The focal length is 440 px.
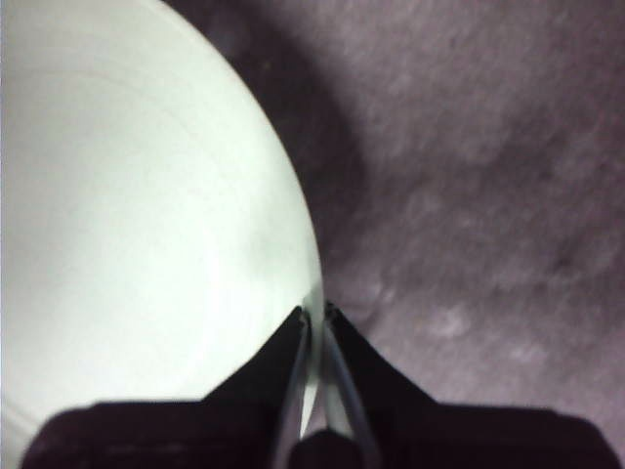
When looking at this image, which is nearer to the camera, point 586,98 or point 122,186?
point 586,98

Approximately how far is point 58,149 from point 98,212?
24 millimetres

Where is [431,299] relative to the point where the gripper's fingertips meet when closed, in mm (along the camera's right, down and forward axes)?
(36, -4, 9)

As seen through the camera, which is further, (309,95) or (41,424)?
(41,424)

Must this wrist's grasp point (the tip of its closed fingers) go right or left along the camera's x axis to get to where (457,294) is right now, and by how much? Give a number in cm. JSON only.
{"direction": "right", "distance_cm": 4.4}

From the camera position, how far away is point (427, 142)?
0.13 meters

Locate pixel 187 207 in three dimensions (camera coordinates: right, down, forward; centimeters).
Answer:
(-4.4, -0.8, 14.5)

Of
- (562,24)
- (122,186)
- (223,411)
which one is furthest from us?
(122,186)

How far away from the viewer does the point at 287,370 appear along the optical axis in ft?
0.30

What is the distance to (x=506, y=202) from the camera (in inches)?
5.18

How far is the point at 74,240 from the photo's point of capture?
0.16m

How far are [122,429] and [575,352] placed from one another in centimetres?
13.3

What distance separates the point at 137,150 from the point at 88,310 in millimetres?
64

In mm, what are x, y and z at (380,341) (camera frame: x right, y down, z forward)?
(20, 37, 150)

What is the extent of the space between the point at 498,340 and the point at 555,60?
0.09 metres

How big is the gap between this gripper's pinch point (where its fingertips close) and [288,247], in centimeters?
2.4

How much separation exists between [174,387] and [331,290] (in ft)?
0.23

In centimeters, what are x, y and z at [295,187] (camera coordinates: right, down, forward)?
(-0.7, -1.4, 13.2)

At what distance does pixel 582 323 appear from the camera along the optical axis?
13.5 centimetres

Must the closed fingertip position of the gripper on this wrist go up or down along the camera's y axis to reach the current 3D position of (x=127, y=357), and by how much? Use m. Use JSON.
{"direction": "down", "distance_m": 0.020}

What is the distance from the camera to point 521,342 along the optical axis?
14.0 centimetres

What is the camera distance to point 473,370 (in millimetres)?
145

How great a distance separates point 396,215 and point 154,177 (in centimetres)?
8.0

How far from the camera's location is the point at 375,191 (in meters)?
0.14

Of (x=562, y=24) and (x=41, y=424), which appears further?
(x=41, y=424)

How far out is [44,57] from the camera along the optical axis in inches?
5.40

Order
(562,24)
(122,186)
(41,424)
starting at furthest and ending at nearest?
(41,424) → (122,186) → (562,24)
